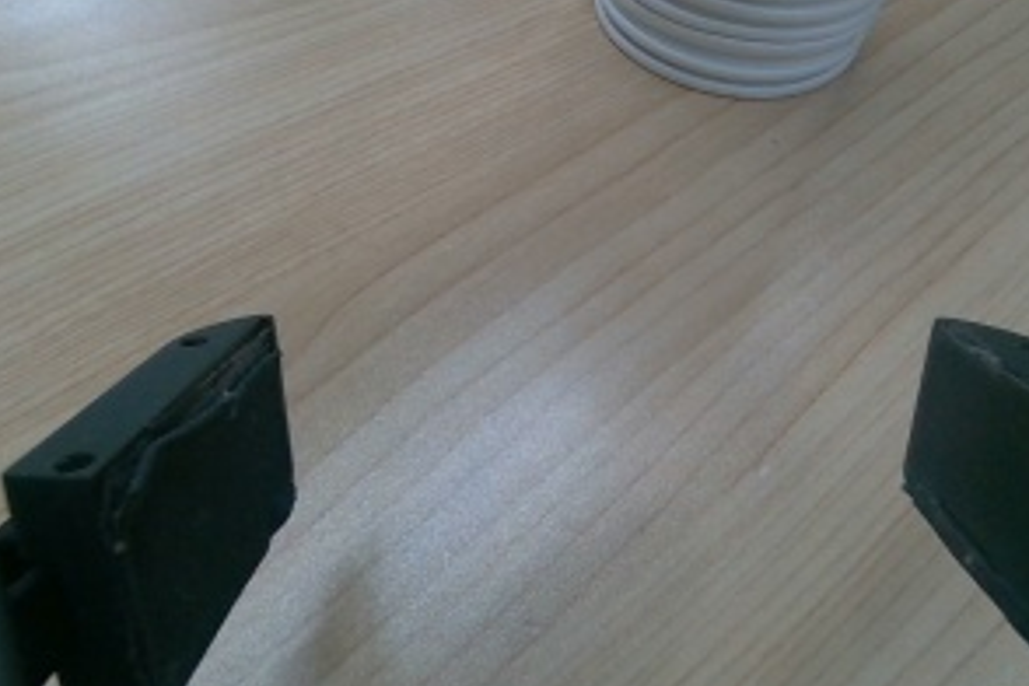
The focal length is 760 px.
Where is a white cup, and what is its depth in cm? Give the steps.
Location: (747, 22)
Edge pixels: (603, 22), (873, 22)
Span in the image = 873 - 603 = 270 px
Real span ≈ 6.5 cm
Depth = focal length · real span / span in the image = 760 · 6.5 / 270 = 18.3 cm
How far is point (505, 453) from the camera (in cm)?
13.3
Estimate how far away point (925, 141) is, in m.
0.18
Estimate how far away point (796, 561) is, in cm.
12.6
